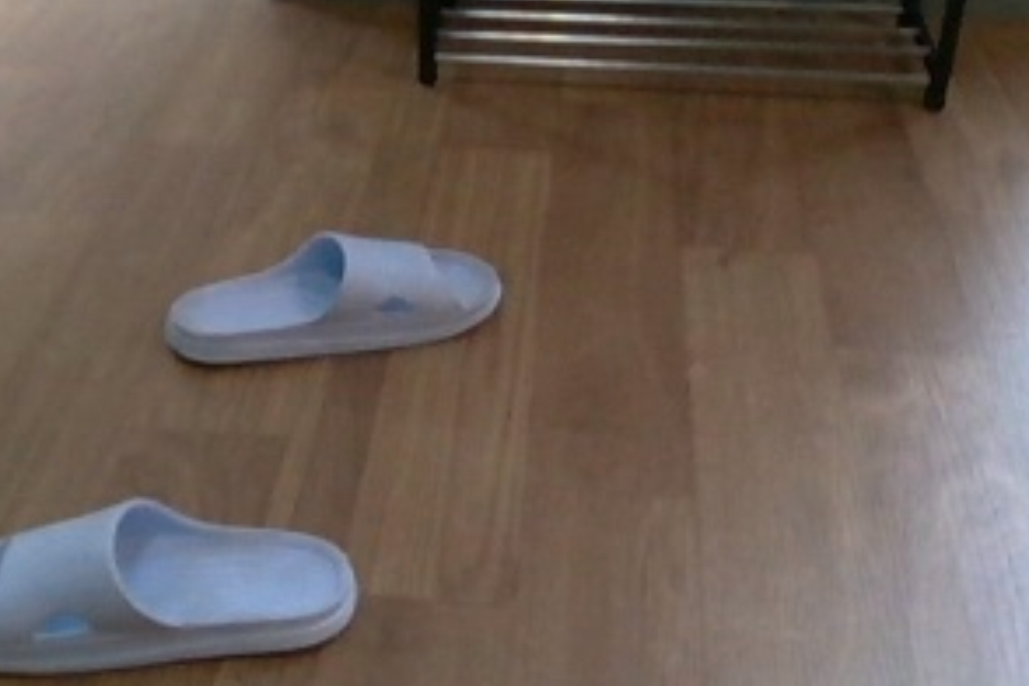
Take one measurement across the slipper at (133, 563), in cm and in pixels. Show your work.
Physical span ≈ 8.7 cm
Edge pixels: (127, 502), (143, 662)
Apparent span = √((143 − 127)² + (662 − 502)²) = 161 px
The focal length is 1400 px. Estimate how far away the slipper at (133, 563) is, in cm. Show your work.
Depth = focal length × physical span ÷ apparent span = 1400 × 8.7 ÷ 161 = 75.7 cm
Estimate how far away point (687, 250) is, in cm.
111.9
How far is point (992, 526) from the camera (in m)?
0.838
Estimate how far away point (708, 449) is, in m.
0.905
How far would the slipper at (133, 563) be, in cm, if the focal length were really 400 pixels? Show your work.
Depth = focal length × physical span ÷ apparent span = 400 × 8.7 ÷ 161 = 21.6 cm
